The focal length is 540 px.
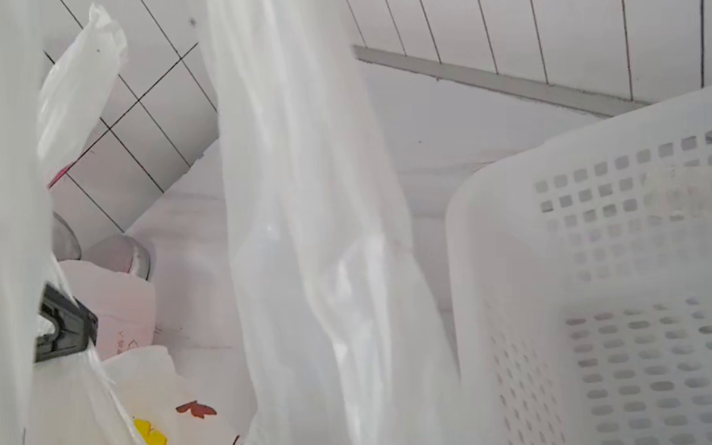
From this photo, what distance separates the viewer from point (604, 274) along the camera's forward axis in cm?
37.8

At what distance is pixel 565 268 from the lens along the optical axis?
1.242 ft

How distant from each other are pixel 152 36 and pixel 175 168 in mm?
177

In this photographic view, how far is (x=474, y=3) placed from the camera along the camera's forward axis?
55.6 cm

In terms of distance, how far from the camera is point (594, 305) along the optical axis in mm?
391

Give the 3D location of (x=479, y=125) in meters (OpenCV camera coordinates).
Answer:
(0.112, -0.088, 0.557)

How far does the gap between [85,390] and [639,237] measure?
1.063 feet

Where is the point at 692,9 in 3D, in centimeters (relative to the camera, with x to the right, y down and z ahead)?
(22.2, -13.6, 42.1)

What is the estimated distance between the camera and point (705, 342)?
1.190ft

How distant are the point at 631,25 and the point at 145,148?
57.2 cm

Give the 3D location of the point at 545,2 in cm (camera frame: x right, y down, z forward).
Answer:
(15.4, -17.4, 49.9)

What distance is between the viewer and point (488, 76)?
60.3 cm

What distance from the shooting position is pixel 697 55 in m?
0.443

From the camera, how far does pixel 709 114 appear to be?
0.326 metres

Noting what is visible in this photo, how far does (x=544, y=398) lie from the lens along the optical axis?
33.8 cm

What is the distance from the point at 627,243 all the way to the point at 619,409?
0.303 feet

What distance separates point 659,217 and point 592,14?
0.644 feet
